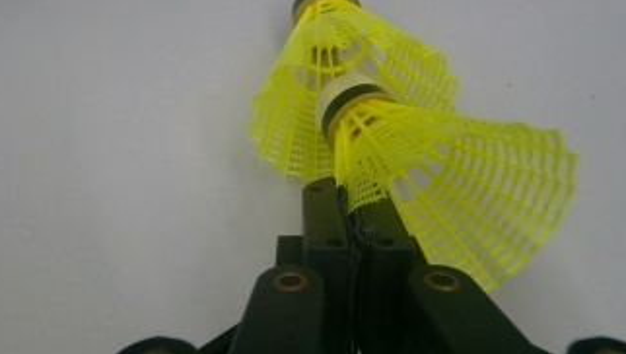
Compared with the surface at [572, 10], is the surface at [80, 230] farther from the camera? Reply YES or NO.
NO.
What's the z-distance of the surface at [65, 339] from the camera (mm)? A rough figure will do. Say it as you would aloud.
One hundred thirty millimetres.
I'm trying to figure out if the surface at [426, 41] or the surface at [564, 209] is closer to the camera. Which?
The surface at [564, 209].
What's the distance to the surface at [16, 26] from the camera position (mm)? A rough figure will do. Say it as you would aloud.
One hundred seventy millimetres.
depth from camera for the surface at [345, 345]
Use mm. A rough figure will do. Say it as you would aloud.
Eighty-one millimetres.
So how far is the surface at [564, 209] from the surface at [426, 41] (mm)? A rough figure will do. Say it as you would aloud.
Eighty-nine millimetres.
